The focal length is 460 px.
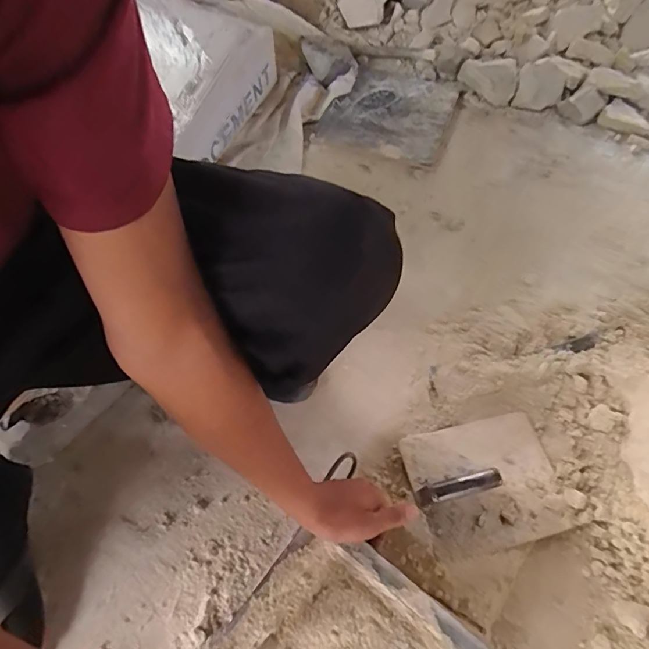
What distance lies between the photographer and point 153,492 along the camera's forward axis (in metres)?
0.63

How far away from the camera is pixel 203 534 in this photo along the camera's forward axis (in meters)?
0.61

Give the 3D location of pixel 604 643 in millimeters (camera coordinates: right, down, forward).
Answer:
(341, 388, 558)

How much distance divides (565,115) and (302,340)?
895mm

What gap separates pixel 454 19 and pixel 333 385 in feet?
2.73

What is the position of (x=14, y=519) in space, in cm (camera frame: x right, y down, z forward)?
(-37.8, 23.8, 55.9)

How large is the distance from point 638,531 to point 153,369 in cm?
64.3

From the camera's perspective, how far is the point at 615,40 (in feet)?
3.13

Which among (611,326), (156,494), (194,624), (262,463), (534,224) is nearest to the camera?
(262,463)

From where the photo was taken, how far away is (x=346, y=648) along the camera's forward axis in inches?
17.91

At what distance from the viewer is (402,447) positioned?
0.65 meters

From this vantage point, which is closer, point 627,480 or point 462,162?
point 627,480

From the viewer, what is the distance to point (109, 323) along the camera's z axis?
0.986 feet

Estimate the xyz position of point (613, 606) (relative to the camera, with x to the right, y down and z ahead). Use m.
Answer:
(0.361, 0.352, 0.574)

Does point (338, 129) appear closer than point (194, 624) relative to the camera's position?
No

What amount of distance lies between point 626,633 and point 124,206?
718 millimetres

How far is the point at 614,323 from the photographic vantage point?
72.6 centimetres

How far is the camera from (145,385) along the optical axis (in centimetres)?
33.7

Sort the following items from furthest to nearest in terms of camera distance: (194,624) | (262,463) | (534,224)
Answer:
(534,224) → (194,624) → (262,463)

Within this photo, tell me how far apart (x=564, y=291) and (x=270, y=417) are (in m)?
0.61

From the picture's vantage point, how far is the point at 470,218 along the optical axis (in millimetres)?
824

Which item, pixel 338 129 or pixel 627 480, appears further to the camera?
pixel 338 129

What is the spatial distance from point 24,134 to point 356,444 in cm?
54.9
